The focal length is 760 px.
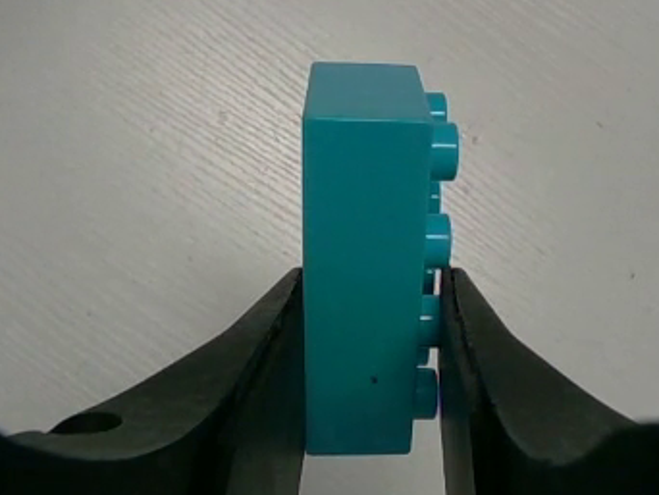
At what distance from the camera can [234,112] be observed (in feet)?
1.050

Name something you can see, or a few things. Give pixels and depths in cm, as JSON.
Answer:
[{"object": "longer cyan brick", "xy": [367, 259], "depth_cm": 11.9}]

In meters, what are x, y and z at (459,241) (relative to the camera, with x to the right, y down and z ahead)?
(0.056, -0.003, 0.320)

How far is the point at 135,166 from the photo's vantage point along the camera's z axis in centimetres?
31.6

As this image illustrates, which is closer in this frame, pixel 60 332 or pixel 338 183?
pixel 338 183

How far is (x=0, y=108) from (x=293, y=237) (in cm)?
12.9

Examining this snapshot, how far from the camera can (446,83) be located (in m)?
0.326

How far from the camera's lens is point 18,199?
313 mm

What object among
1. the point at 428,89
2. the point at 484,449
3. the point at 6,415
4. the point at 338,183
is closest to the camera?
the point at 484,449

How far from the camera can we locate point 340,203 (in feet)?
0.376

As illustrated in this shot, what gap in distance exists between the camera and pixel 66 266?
0.311 m

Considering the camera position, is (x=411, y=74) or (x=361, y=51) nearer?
(x=411, y=74)

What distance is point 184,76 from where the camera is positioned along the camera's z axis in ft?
1.051

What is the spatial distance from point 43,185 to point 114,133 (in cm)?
3.4

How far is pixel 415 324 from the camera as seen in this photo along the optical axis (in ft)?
0.404

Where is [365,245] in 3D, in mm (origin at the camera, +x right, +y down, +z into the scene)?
(6, 0, 118)

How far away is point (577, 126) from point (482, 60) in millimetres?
52

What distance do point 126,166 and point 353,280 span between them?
0.217 meters
